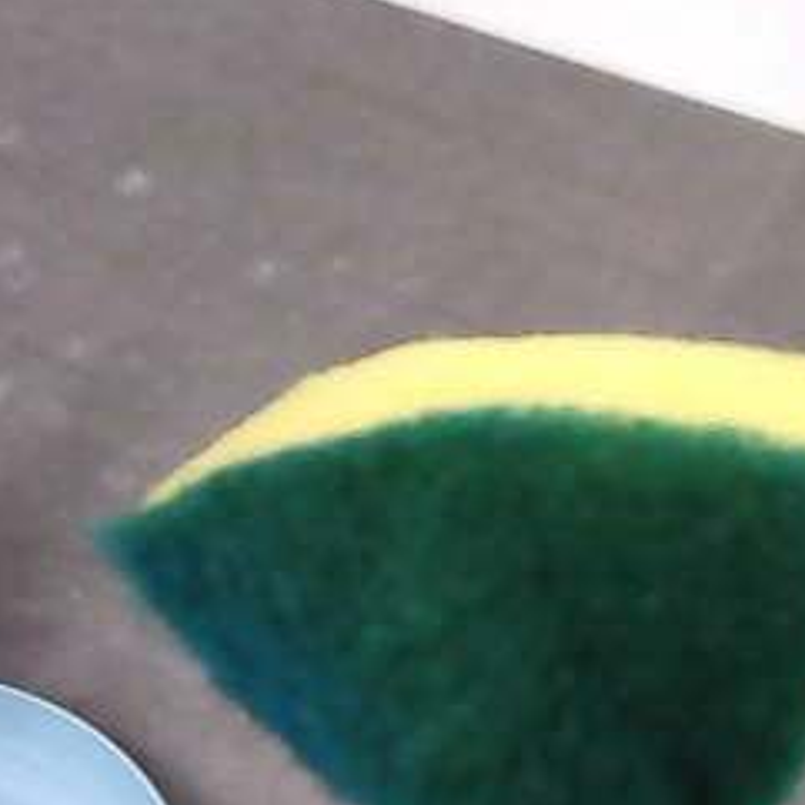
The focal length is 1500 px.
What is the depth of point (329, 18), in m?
0.78
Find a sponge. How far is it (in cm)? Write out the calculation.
Position in the image: (532, 582)
Endpoints: (352, 364), (801, 769)
Size in pixels = √((801 - 352)² + (769 - 364)²) = 605 px
Actual size ≈ 4.4 cm
Depth = focal length · actual size / size in pixels = 1500 · 4.4 / 605 = 10.9 cm
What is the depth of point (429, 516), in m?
0.10
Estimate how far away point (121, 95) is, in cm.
71.5
